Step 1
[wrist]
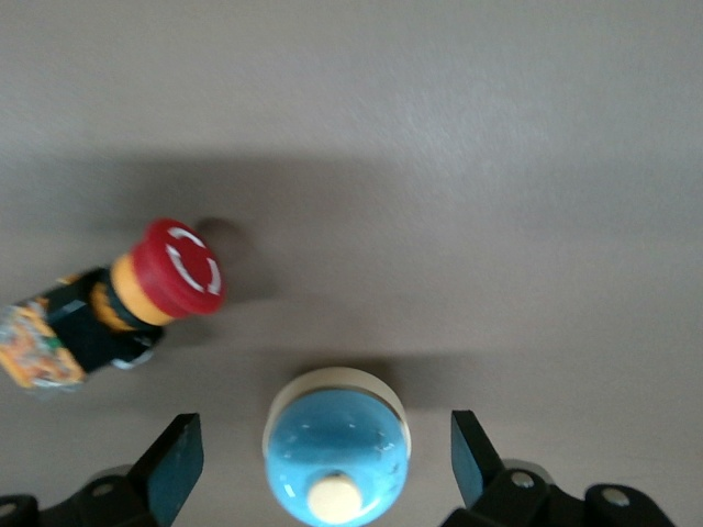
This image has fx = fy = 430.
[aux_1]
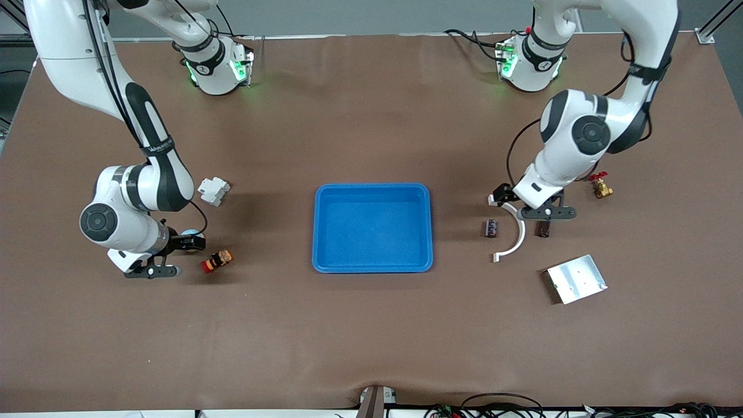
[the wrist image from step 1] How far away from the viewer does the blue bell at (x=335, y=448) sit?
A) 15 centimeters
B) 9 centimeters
A) 15 centimeters
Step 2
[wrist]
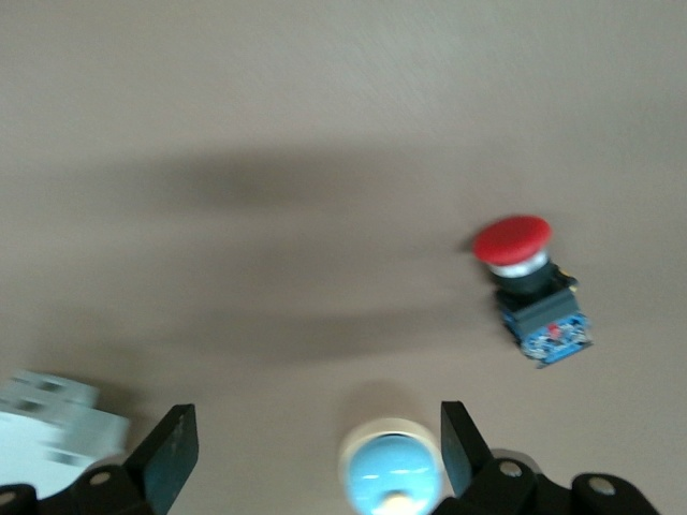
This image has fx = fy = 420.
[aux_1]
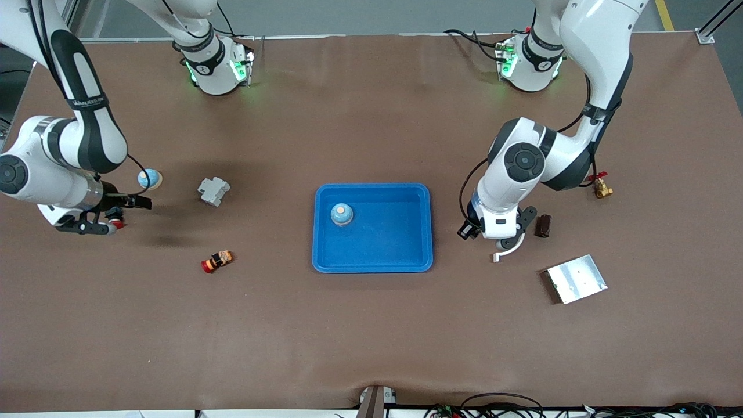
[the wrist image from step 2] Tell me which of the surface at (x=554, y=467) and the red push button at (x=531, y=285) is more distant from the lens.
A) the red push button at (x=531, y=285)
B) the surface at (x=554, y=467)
B) the surface at (x=554, y=467)
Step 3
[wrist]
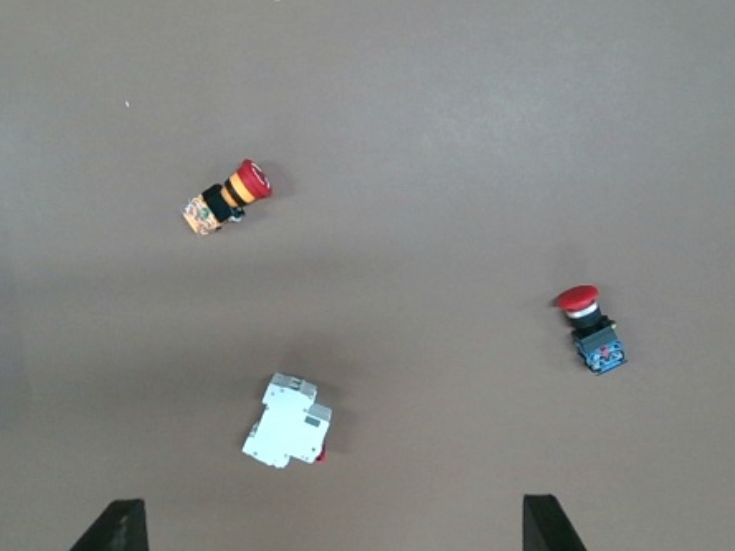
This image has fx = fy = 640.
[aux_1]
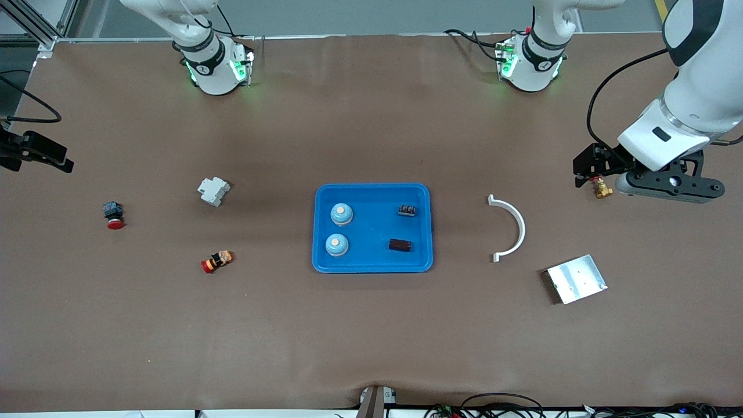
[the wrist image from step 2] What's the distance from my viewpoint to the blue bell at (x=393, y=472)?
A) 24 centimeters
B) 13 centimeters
A) 24 centimeters
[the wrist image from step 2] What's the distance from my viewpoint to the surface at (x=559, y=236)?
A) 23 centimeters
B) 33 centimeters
A) 23 centimeters
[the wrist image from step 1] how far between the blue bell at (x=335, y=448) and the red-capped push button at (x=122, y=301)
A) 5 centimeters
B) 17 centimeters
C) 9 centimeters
C) 9 centimeters
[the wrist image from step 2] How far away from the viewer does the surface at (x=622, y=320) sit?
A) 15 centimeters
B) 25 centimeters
B) 25 centimeters
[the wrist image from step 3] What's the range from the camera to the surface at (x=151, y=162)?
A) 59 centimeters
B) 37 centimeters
A) 59 centimeters
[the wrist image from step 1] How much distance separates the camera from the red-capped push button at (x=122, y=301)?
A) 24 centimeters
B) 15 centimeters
B) 15 centimeters
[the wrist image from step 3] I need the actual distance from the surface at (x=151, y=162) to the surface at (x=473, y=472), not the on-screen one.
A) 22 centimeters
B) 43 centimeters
B) 43 centimeters
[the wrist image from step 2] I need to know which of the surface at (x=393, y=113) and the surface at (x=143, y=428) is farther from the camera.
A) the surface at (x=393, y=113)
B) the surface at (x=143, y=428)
B) the surface at (x=143, y=428)
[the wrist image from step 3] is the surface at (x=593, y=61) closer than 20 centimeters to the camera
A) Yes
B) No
B) No
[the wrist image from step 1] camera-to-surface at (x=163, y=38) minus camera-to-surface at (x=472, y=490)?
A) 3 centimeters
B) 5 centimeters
A) 3 centimeters
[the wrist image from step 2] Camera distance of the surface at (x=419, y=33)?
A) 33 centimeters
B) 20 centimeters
B) 20 centimeters
